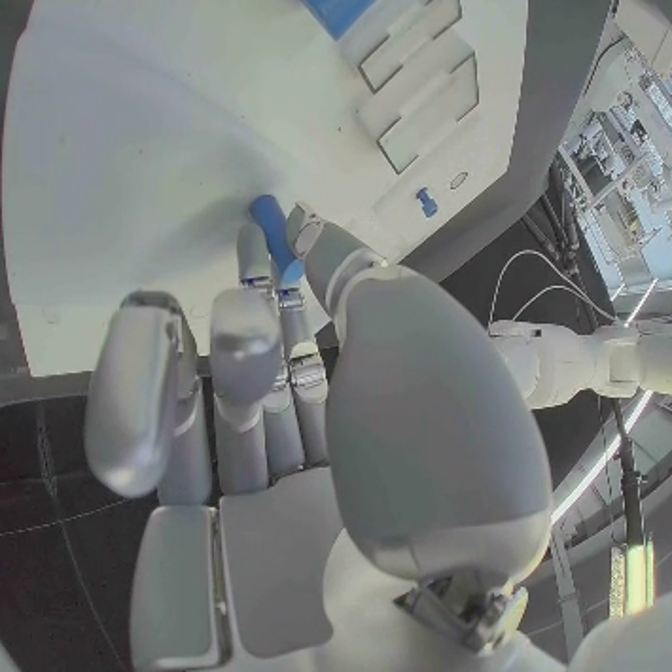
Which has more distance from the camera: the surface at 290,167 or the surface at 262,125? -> The surface at 290,167.
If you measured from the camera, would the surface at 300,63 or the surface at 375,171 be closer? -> The surface at 300,63.
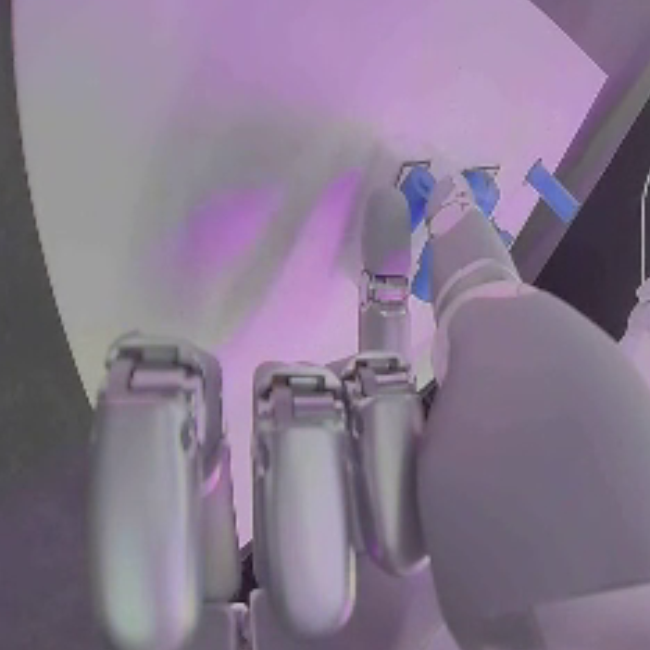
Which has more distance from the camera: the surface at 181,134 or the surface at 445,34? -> The surface at 445,34.
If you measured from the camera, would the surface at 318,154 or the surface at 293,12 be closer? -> The surface at 293,12.
